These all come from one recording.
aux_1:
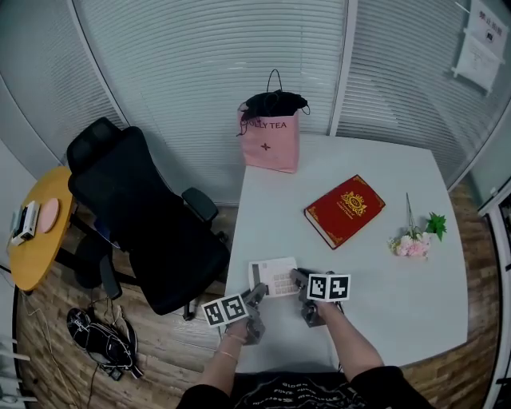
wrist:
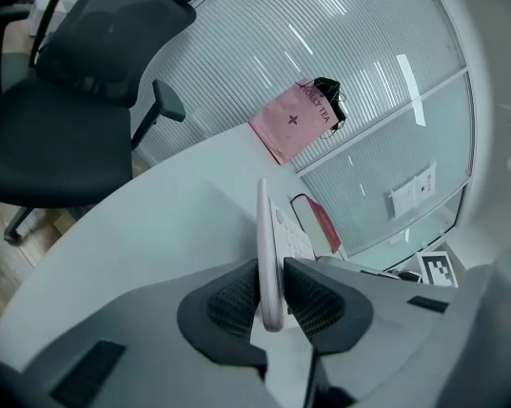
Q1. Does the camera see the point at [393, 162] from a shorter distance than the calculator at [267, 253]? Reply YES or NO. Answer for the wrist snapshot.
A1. NO

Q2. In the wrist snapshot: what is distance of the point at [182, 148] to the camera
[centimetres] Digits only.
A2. 82.8

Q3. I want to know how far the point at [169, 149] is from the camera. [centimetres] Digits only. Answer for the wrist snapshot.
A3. 83.7

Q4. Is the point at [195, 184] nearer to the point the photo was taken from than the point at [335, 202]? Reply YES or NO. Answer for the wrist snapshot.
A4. YES

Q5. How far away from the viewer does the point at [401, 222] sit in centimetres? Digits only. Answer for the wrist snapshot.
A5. 95.8

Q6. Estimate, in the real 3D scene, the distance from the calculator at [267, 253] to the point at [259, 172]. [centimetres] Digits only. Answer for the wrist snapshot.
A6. 25.5

